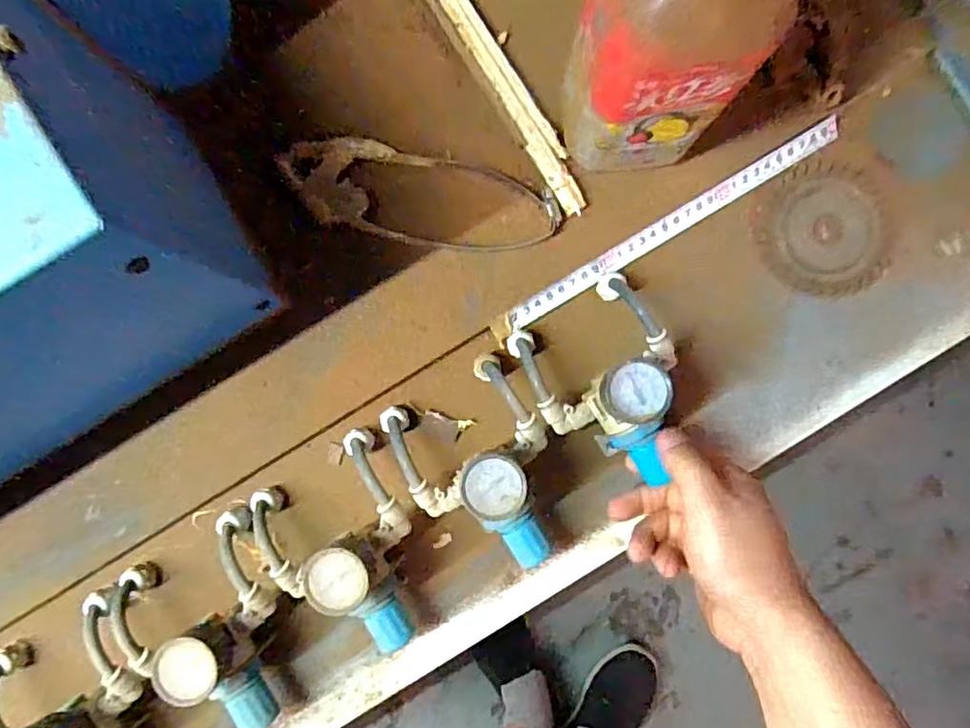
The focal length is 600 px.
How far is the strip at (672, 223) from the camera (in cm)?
44.7
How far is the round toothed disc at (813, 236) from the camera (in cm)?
44.9
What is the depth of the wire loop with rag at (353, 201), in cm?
43.2
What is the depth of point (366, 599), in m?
0.382
